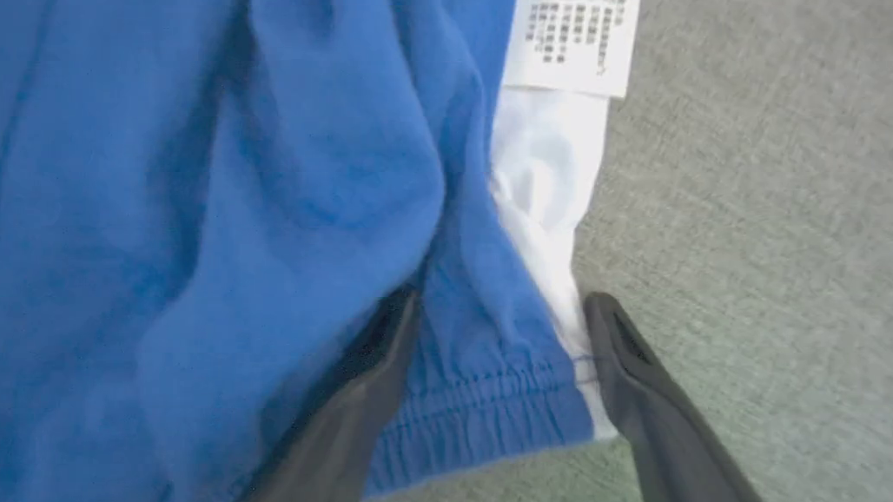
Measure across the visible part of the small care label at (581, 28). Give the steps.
True span ≈ 3.0 cm
Opposite edges: (514, 21), (634, 35)
Span in pixels = √((634 − 514)² + (35 − 21)²) = 121 px
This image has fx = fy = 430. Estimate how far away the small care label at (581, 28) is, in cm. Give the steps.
Depth = focal length × true span / span in pixels = 430 × 3.0 / 121 = 10.7 cm
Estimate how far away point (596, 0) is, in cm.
10.1
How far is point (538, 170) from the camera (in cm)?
9.9
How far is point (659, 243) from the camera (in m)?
0.101
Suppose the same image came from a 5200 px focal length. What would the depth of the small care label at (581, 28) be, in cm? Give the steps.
Depth = focal length × true span / span in pixels = 5200 × 3.0 / 121 = 128.9 cm
